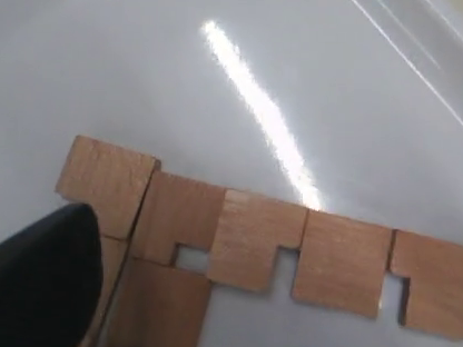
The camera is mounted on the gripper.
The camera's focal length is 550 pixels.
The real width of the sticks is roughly 0.025 m.
